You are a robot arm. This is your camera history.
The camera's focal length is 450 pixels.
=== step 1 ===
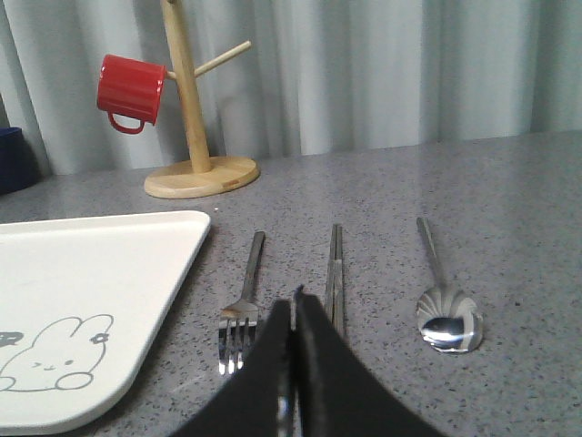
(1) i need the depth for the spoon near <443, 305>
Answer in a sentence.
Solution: It's about 282 millimeters away.
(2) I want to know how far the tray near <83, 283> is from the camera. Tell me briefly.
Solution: Somewhere near 357 millimeters.
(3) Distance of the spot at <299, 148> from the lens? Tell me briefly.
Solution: 671 millimeters, roughly.
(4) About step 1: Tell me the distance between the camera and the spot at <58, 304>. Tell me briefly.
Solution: Around 331 millimeters.
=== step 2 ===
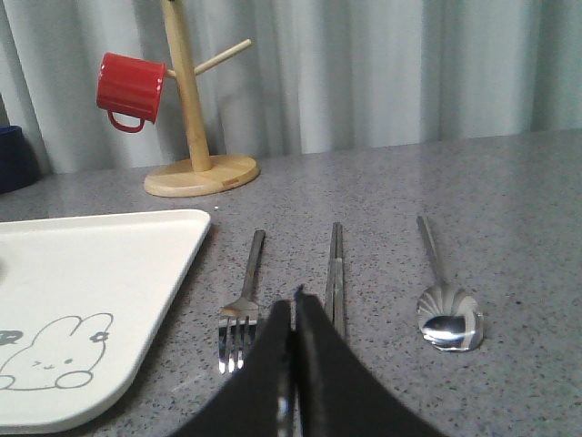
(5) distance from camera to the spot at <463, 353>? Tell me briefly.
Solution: Maybe 246 millimeters.
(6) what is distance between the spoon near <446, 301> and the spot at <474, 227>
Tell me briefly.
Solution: Approximately 137 millimeters.
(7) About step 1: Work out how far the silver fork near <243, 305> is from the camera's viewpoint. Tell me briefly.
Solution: Somewhere near 286 millimeters.
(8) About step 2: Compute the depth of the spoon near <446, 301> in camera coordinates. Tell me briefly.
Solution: Somewhere near 272 millimeters.
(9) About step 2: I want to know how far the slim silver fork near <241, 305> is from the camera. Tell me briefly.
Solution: Close to 281 millimeters.
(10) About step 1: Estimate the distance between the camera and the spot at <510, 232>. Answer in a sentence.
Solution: It's 374 millimeters away.
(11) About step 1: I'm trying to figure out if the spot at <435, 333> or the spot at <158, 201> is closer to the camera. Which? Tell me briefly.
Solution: The spot at <435, 333>, by the look of it.
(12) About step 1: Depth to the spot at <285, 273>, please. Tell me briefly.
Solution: Close to 345 millimeters.
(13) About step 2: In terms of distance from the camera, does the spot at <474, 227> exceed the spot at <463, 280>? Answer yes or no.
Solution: yes
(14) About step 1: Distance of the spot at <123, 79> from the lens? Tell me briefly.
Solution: 498 millimeters.
